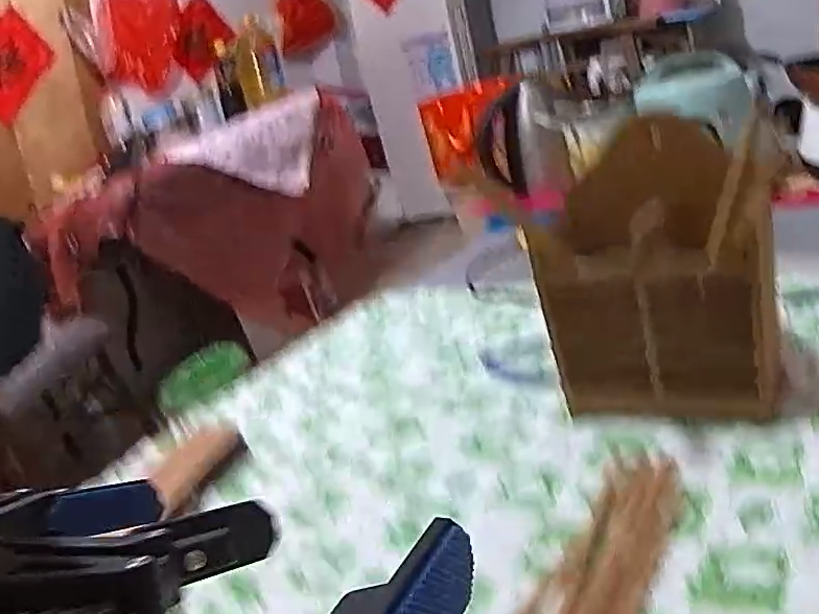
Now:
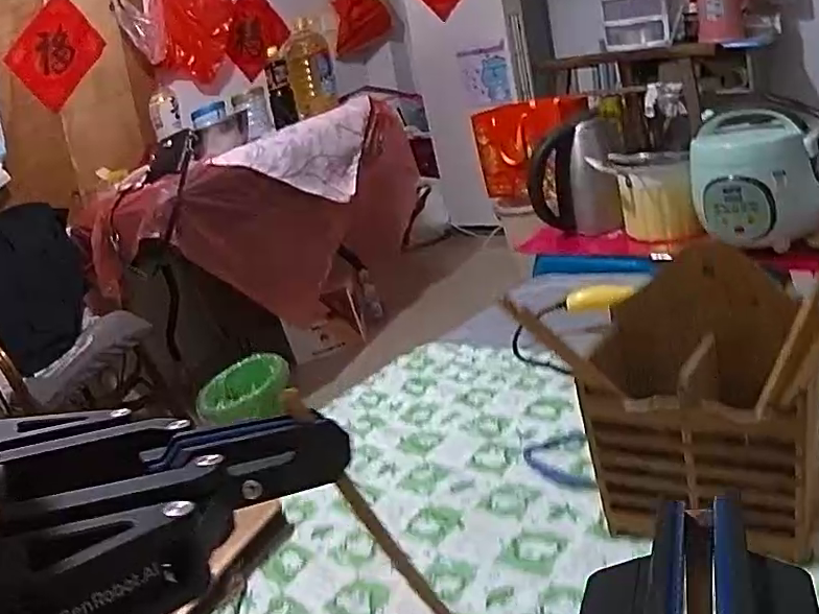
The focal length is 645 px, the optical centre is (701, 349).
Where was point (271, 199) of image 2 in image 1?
[225, 196]
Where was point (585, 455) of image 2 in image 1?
[544, 349]
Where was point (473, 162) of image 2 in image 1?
[422, 151]
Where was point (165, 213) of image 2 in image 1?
[121, 209]
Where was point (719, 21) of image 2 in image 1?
out of view
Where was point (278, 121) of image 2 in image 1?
[228, 115]
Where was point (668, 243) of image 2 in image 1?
hidden
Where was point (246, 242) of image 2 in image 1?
[201, 236]
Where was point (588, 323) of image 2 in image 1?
hidden
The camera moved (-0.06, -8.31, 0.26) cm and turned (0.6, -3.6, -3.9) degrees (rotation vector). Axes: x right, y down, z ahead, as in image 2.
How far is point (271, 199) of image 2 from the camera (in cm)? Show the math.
In image 1: (225, 196)
Lens distortion: too large to triangulate
Depth ~ 140.3 cm
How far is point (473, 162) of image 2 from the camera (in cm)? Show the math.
In image 1: (422, 151)
Lens distortion: too large to triangulate
Depth ~ 257.5 cm
